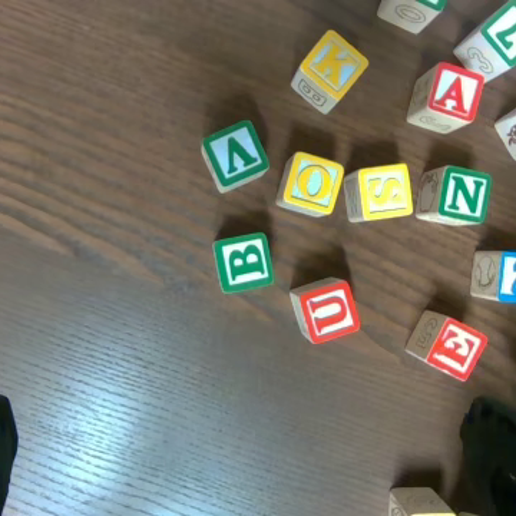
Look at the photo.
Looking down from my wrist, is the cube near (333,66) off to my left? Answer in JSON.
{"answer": false}
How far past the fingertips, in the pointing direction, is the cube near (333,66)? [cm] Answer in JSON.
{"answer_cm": 21.5}
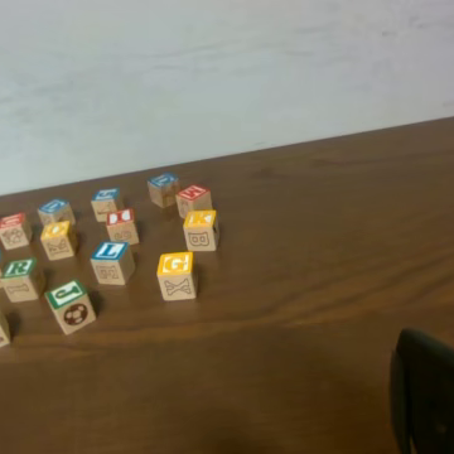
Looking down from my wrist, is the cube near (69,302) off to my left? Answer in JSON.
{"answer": true}
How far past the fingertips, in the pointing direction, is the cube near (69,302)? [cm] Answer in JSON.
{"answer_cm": 21.1}
